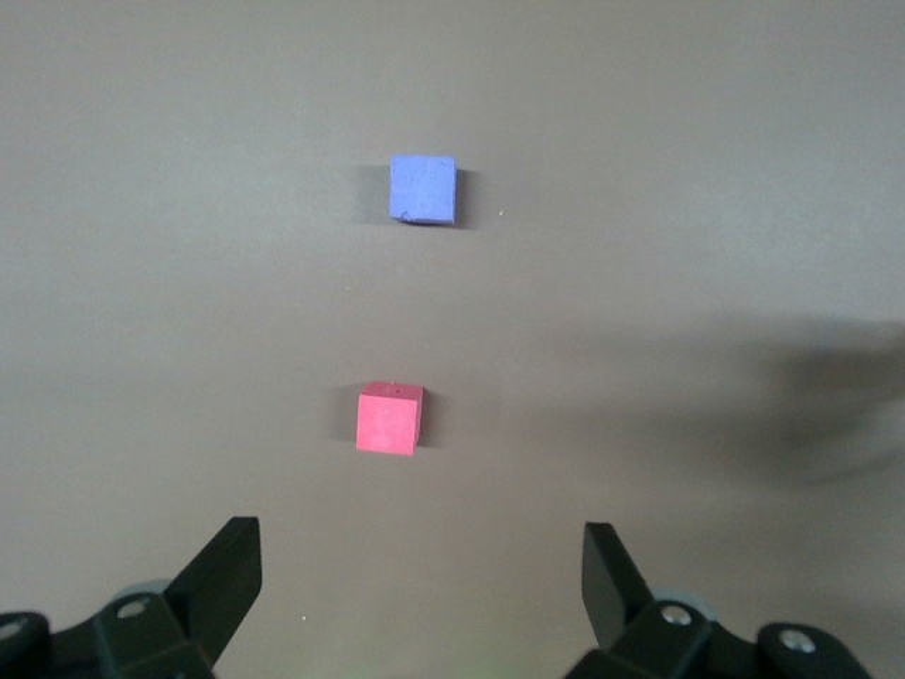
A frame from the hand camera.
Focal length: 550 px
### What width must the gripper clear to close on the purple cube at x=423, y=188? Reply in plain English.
The purple cube at x=423, y=188 is approximately 66 mm in width.

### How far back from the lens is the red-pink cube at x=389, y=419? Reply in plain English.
The distance from the camera to the red-pink cube at x=389, y=419 is 557 mm.

